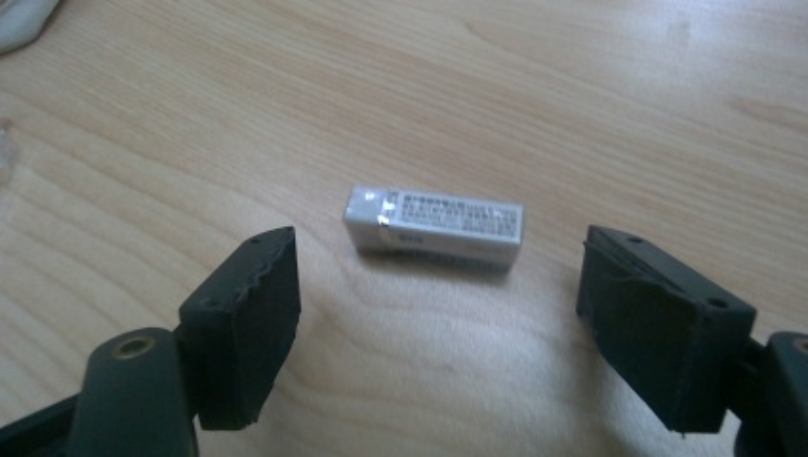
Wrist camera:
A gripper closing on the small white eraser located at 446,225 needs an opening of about 1.5 centimetres.
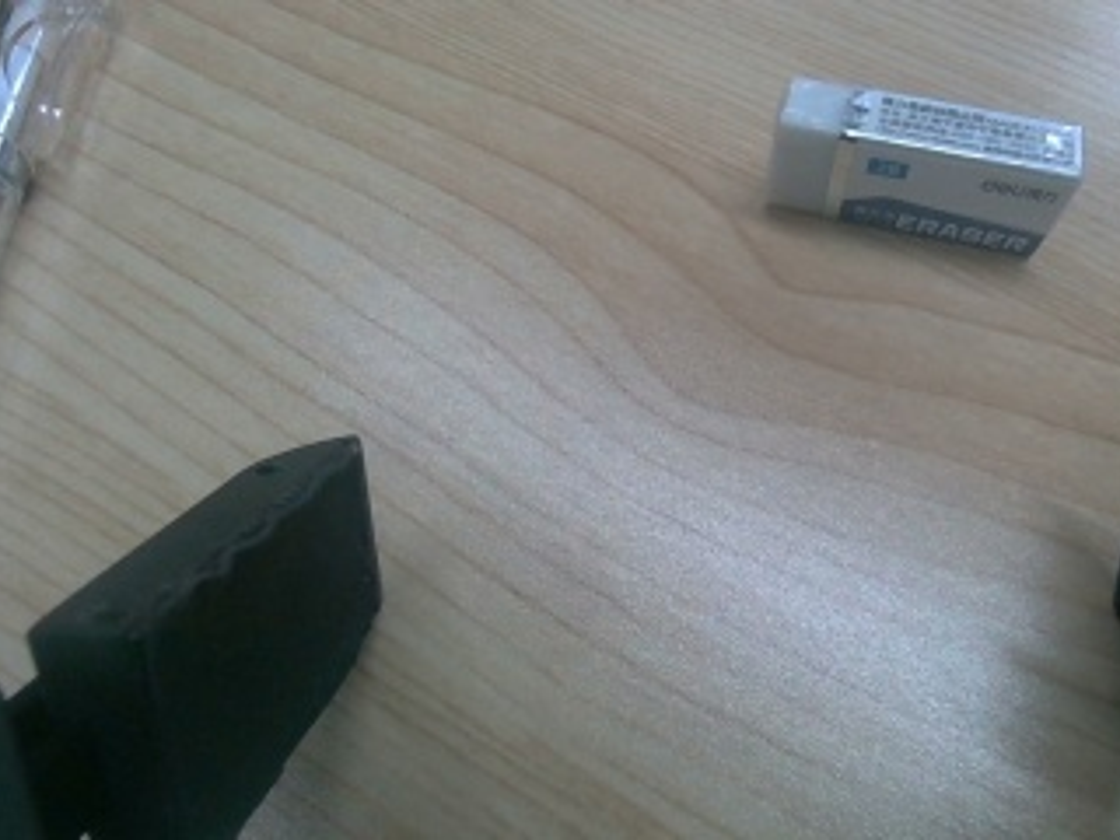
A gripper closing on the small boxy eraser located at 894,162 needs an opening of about 1.9 centimetres.
